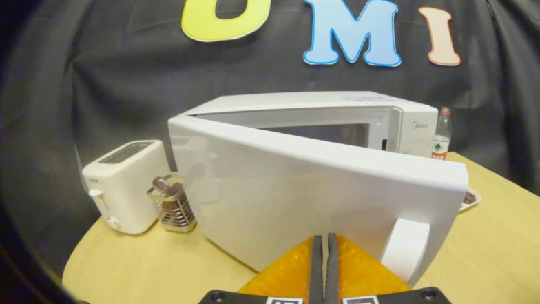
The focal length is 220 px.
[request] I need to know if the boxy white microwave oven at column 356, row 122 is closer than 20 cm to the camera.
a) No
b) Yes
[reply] a
